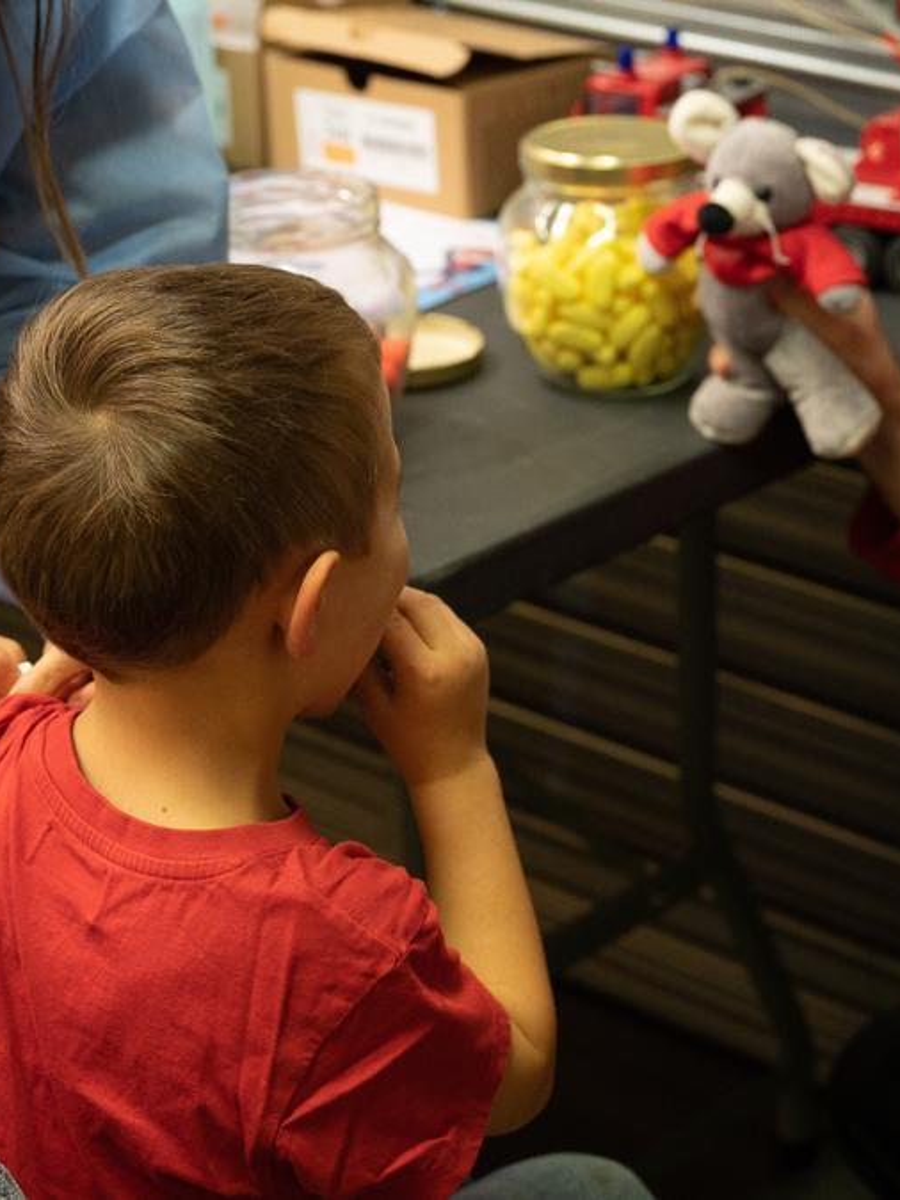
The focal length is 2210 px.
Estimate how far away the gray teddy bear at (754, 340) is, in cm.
145.4
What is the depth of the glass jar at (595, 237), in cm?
157.0
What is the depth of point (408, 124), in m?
2.004
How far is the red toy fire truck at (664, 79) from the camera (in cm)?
184.4
